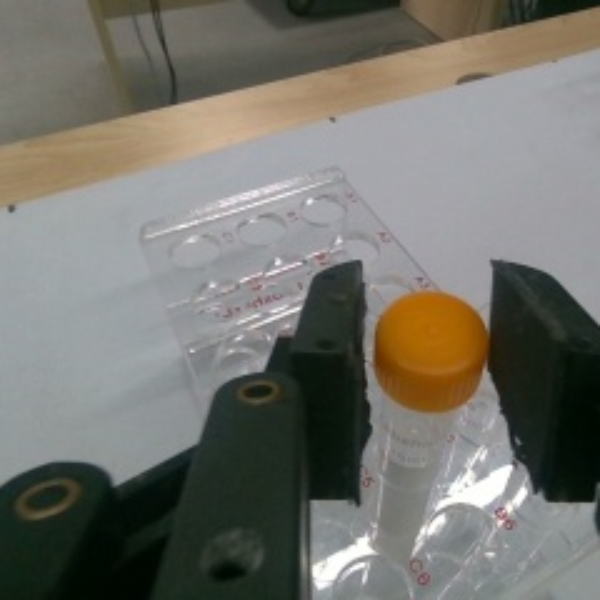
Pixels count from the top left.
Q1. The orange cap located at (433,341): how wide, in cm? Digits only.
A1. 1.7

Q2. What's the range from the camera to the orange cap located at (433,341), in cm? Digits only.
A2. 8.5

